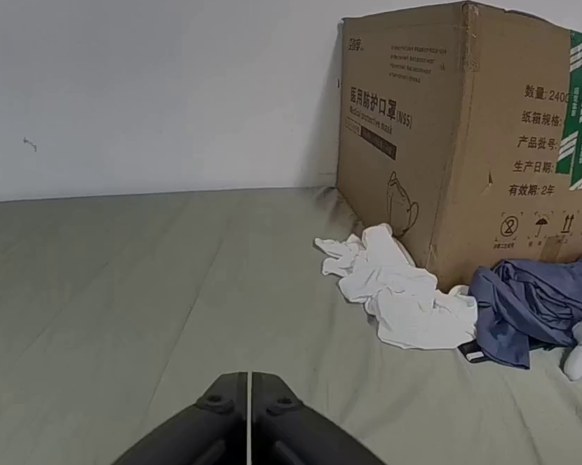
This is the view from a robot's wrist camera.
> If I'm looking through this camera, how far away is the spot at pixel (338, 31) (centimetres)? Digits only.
103.2
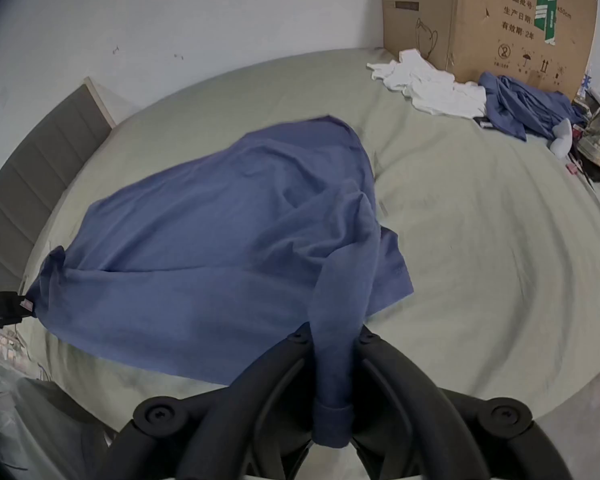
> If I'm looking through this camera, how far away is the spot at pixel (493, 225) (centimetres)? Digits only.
19.8
